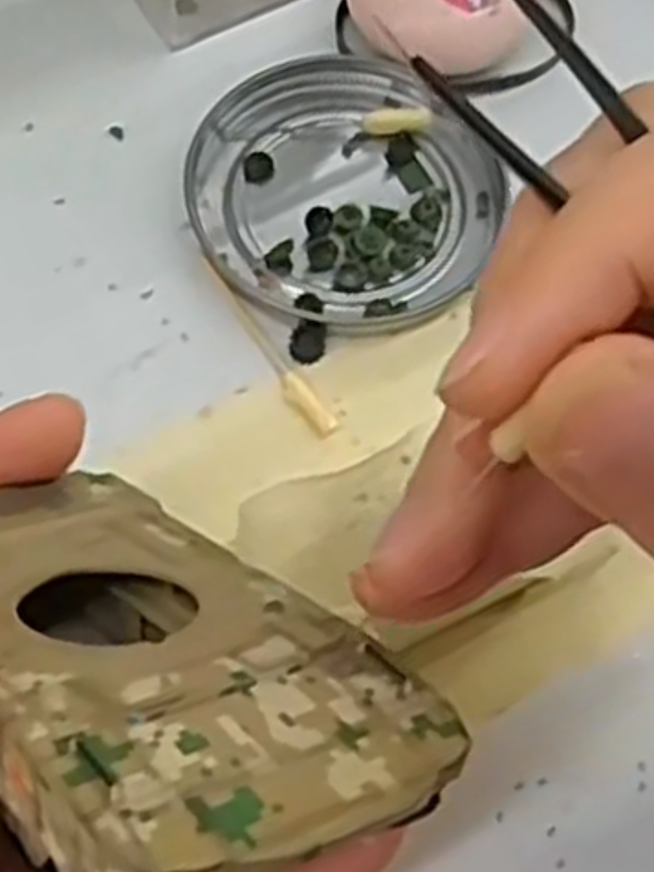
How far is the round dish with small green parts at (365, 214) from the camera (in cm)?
31.9
